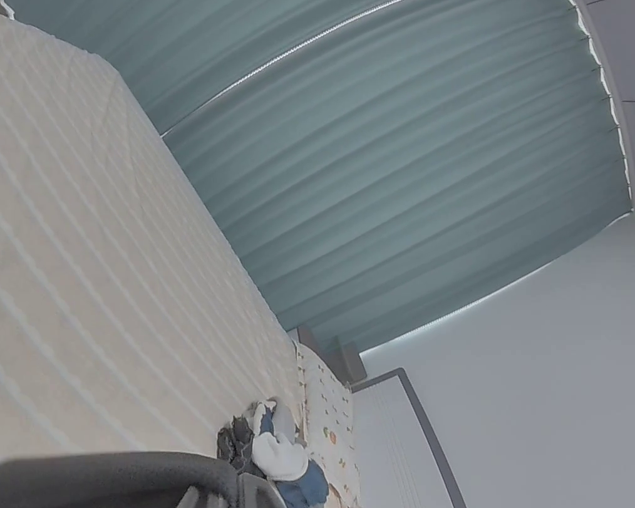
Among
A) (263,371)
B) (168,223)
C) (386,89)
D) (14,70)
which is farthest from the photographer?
(386,89)

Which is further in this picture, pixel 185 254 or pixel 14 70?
pixel 185 254

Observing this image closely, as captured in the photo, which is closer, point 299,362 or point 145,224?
point 145,224

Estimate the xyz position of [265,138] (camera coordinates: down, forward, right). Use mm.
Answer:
(-581, 1609, -238)

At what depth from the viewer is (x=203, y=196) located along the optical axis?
1.65 m

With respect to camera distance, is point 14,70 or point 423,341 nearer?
point 14,70

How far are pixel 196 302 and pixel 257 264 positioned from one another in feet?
3.27

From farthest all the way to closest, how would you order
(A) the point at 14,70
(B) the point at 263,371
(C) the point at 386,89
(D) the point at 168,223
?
(C) the point at 386,89 → (B) the point at 263,371 → (D) the point at 168,223 → (A) the point at 14,70

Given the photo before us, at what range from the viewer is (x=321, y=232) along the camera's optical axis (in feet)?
5.84

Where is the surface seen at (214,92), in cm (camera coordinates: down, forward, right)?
(-81.7, 150.6, -46.6)

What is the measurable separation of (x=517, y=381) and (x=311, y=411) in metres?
0.96

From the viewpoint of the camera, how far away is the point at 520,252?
194.7 cm

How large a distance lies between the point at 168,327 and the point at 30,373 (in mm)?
346

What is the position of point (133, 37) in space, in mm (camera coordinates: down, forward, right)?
(-1162, 1363, -846)

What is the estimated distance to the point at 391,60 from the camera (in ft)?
5.12

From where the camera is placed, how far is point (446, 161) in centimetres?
173.5

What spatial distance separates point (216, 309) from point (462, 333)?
145.9 cm

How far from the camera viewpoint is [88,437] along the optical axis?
29.2 cm

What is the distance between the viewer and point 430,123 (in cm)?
167.0

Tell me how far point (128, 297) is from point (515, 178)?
2.02 metres

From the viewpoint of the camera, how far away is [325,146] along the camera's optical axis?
1.65 metres

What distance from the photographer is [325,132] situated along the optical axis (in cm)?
163.5

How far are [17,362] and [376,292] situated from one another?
1813 mm
